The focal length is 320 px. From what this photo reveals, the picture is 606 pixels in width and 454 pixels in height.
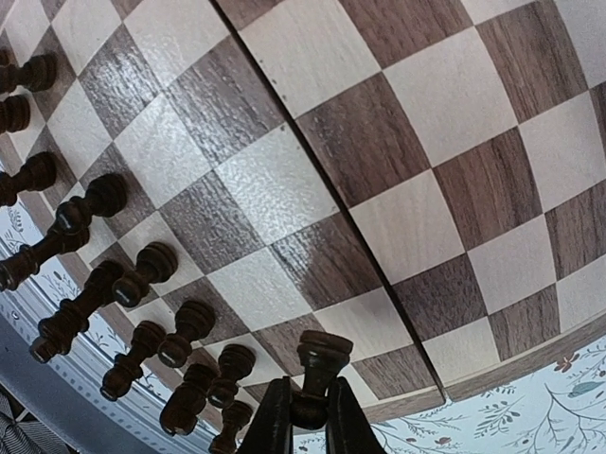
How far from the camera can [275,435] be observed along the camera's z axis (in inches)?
2.39

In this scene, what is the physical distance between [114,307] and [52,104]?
10.1 cm

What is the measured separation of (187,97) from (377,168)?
6.1 cm

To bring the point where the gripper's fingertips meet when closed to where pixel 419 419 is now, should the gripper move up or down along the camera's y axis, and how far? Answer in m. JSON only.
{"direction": "down", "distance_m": 0.074}

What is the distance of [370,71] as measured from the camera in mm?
78

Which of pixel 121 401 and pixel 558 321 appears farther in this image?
pixel 121 401

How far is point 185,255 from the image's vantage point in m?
0.115

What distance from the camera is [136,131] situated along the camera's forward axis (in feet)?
0.318

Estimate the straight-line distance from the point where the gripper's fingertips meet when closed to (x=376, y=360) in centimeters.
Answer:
3.9

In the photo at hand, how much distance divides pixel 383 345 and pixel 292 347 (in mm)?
37

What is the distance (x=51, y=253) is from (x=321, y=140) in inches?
4.53

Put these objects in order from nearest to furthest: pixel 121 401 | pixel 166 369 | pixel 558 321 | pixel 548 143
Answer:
1. pixel 548 143
2. pixel 558 321
3. pixel 166 369
4. pixel 121 401

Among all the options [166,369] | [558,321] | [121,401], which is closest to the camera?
[558,321]

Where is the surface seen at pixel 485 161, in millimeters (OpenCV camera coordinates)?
(52, -18, 82)

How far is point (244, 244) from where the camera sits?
0.108 m

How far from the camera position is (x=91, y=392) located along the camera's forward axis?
0.248 m

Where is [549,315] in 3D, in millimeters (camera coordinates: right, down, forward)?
(97, 36, 99)

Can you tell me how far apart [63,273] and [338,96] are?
0.209 metres

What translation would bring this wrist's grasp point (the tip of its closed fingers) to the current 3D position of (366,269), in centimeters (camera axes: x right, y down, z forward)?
(1.9, -3.8, 1.0)

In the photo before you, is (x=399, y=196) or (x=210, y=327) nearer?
(x=399, y=196)

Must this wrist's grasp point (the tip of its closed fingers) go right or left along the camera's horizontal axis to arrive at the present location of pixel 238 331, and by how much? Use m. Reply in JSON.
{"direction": "left", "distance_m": 0.029}

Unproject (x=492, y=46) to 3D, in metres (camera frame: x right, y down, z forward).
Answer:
(0.051, -0.048, 0.068)

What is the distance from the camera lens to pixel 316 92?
8.3 cm

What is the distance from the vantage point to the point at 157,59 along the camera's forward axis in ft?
0.278

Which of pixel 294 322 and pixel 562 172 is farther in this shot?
pixel 294 322

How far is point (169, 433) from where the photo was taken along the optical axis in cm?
11.4

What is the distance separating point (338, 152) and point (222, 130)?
0.035m
